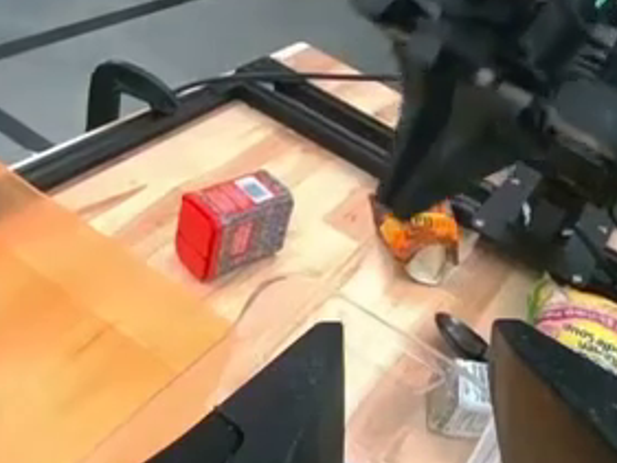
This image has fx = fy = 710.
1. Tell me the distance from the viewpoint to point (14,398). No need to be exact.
~472mm.
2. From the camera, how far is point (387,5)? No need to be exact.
~329mm.
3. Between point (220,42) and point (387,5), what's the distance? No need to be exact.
~2650mm.
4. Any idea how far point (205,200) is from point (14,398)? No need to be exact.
~193mm.
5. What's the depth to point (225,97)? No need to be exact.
~803mm.
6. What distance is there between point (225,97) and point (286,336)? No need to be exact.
~342mm.
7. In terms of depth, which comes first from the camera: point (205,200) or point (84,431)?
Point (84,431).
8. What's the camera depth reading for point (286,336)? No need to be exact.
~562mm.
